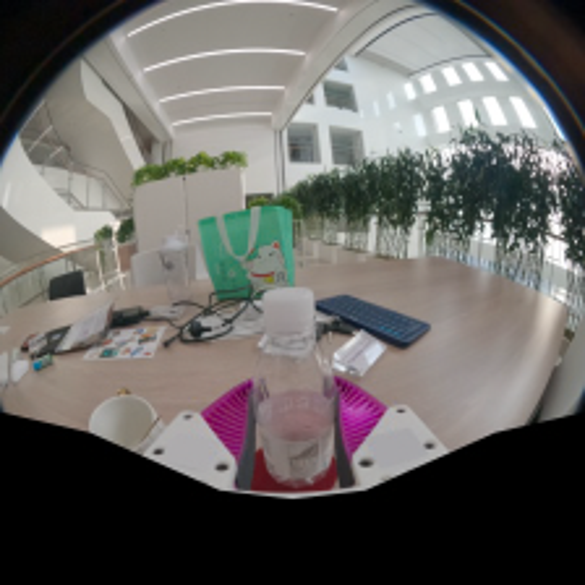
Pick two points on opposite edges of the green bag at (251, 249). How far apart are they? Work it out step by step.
Physical size: about 21.7 cm
Edge pixels: (243, 212), (260, 289)
Size in pixels = sqrt((260 - 243)^2 + (289 - 212)^2) = 79 px
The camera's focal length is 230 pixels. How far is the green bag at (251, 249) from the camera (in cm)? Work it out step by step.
Distance from the camera = focal length * physical size / size in pixels = 230 * 21.7 / 79 = 63.2 cm
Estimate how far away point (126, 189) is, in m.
4.46
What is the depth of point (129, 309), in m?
0.52
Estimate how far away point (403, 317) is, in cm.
43.9
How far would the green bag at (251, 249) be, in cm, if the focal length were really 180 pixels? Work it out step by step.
Distance from the camera = focal length * physical size / size in pixels = 180 * 21.7 / 79 = 49.4 cm
